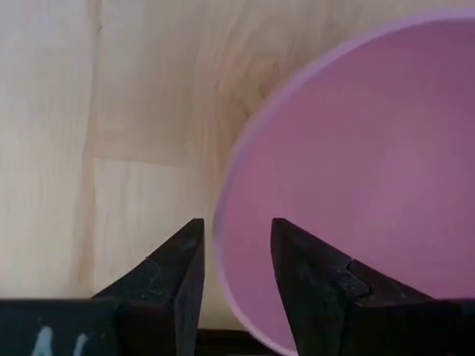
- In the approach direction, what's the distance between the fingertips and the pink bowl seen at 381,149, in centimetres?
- Estimated 5.8 cm.
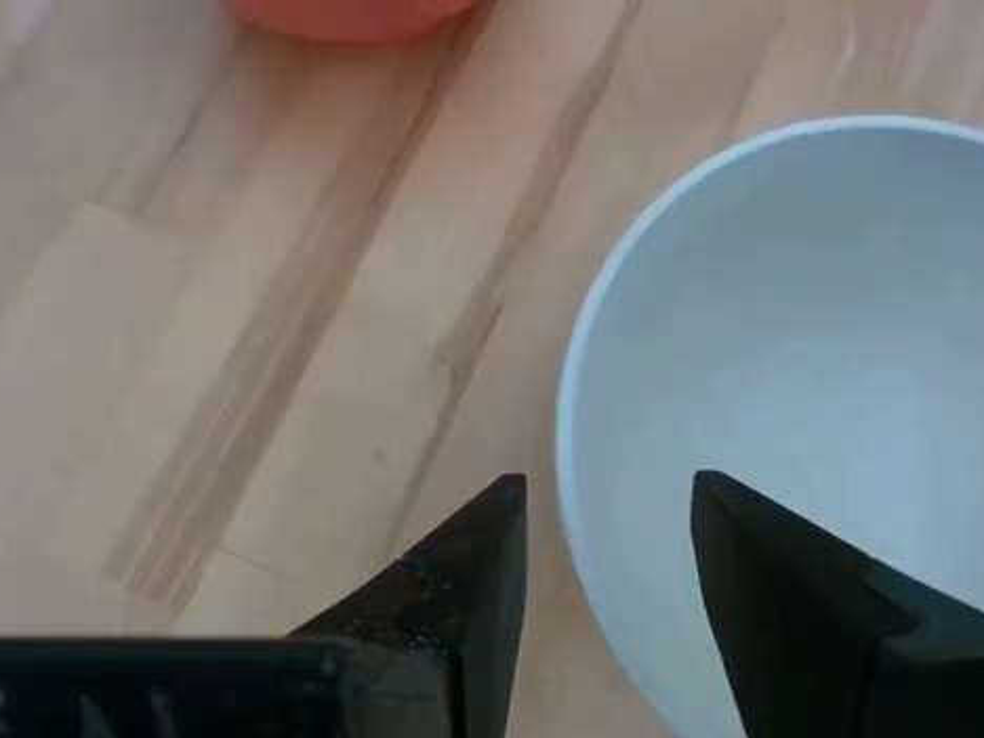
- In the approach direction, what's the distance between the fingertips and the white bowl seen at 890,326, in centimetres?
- Estimated 8.8 cm.
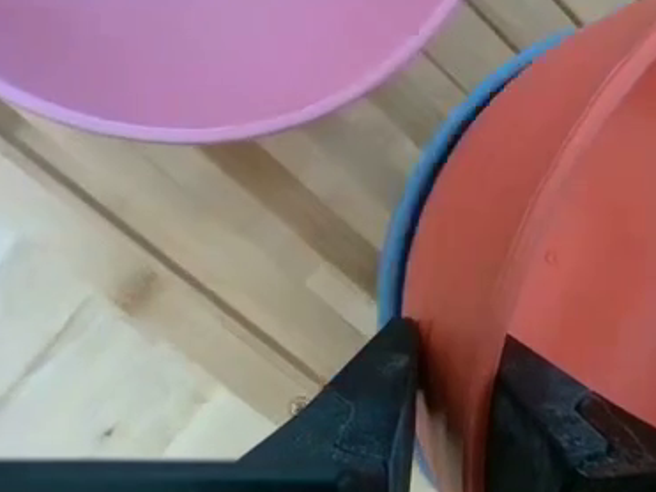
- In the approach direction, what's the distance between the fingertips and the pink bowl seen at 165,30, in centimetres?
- Estimated 7.2 cm.
